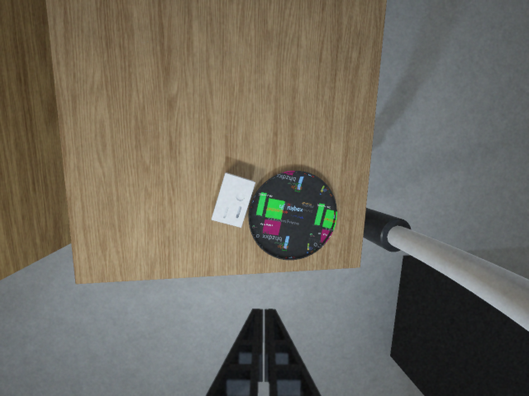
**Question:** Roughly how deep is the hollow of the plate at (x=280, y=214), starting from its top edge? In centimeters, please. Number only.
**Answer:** 1.5

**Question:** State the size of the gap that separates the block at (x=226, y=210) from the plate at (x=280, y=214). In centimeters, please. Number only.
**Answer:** 0.9

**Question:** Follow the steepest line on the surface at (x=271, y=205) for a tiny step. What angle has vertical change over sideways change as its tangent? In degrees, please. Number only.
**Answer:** 0

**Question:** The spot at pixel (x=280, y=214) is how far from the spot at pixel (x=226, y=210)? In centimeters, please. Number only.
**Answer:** 13.2

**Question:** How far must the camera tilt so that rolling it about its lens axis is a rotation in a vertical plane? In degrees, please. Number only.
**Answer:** 77

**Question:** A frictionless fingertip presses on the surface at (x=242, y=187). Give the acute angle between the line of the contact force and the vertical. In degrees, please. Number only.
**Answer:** 1

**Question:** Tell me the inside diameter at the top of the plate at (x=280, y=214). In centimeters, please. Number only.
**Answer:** 20.6

